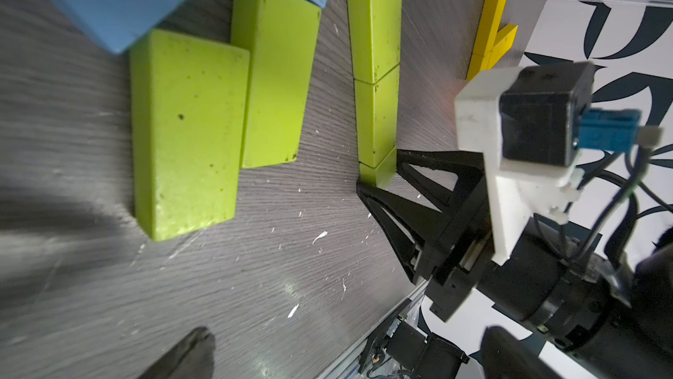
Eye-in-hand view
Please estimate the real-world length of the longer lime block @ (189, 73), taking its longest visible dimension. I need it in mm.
It's 60 mm long.
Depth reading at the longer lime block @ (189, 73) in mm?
Roughly 81 mm.
